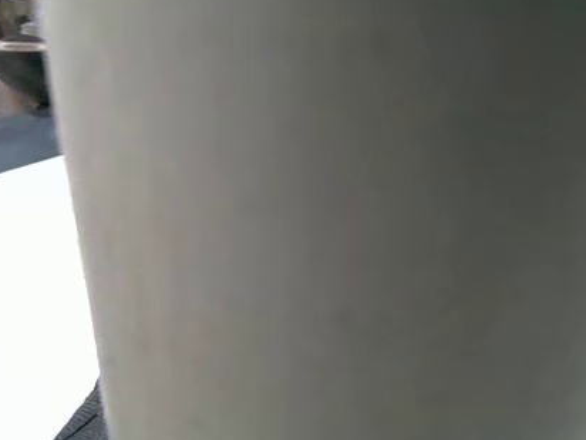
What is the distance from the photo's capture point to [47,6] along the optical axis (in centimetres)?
4.4

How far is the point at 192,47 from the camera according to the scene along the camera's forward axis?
40mm

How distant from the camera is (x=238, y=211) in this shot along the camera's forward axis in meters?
0.044

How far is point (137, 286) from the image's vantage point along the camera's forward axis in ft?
0.160

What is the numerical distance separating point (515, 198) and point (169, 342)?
1.19 inches

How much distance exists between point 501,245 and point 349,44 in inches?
0.75

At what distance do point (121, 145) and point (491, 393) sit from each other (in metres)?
0.037

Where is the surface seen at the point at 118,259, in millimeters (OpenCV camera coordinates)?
(-15, 3, 49)

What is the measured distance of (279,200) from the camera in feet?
0.143

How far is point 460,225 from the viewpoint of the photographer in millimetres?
44

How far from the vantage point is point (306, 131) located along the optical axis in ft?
0.136

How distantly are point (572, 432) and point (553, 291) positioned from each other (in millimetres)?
17

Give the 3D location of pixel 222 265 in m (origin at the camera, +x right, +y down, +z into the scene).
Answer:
(-0.006, 0.004, 0.046)

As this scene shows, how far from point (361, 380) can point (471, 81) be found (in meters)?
0.025

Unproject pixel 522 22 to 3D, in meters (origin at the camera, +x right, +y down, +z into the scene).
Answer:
(0.015, -0.013, 0.040)

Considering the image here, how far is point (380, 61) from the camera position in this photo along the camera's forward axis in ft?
0.132

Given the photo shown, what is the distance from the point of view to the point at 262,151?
42mm
